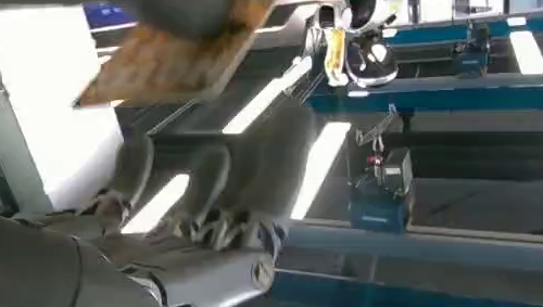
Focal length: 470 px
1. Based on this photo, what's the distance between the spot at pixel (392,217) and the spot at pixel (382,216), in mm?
Roughly 49 millimeters.
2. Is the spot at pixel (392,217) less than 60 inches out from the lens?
No.
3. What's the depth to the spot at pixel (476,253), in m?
Roughly 2.45 meters.
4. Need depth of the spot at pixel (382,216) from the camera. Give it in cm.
Roughly 237 centimeters.
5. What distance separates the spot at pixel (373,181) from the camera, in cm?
Roughly 244 centimeters.
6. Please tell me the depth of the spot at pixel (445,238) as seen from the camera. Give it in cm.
Roughly 249 centimeters.
